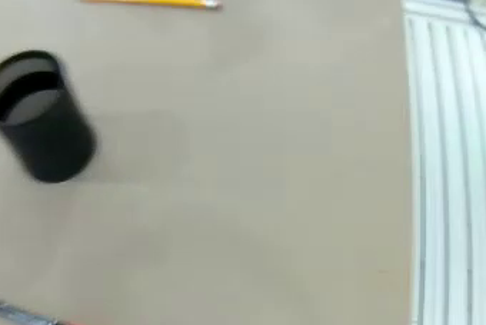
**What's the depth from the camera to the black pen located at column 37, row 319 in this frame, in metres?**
Roughly 0.431 m.

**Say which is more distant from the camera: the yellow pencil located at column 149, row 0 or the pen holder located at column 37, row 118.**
The yellow pencil.

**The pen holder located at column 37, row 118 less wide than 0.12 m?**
Yes.

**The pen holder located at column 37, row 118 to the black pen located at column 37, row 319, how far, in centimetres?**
Roughly 17.1 cm.

